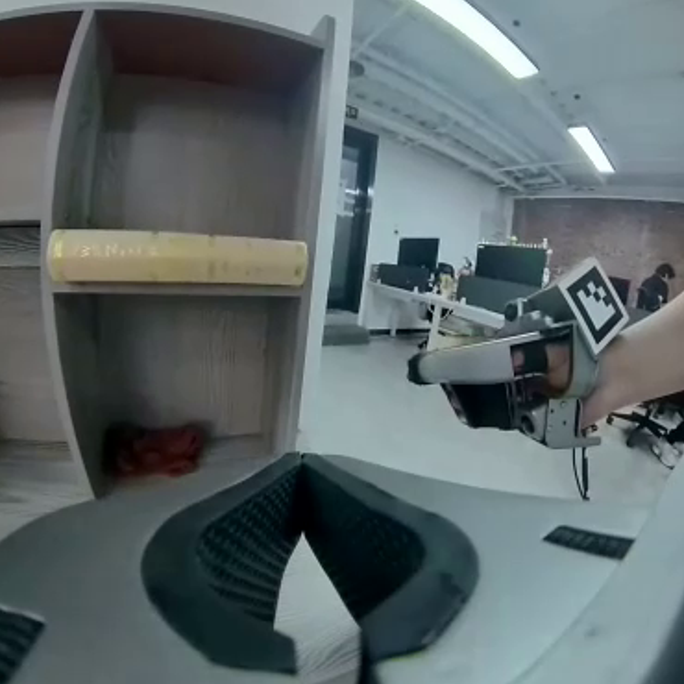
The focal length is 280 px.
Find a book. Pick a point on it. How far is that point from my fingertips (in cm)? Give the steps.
Where the fingertips would meet: pixel (323, 436), depth ≈ 11.0 cm
Book: pixel (176, 261), depth ≈ 22.0 cm
Ahead = object depth - fingertip depth = 22.0 - 11.0 = 11.0 cm
Right of the fingertips ≈ -11.4 cm
Down from the fingertips ≈ -9.2 cm
Straight-line distance = sqrt(ahead^2 + right^2 + down^2) = sqrt(11.0^2 + (-11.4)^2 + (-9.2)^2) = 18.3 cm
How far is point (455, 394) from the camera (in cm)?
23.4
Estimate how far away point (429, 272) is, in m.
3.006
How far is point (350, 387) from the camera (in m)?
2.422
